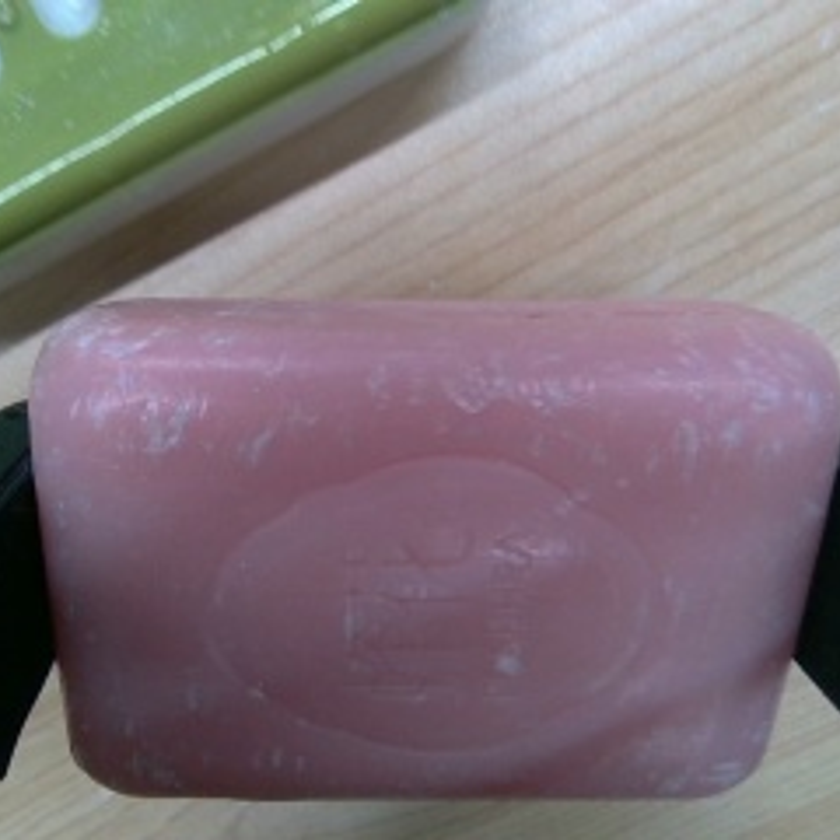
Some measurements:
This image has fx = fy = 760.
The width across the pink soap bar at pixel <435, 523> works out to 4.7 centimetres.
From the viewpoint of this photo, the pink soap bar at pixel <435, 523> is 6.2 centimetres away.
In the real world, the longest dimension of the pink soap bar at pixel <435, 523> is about 6.6 centimetres.
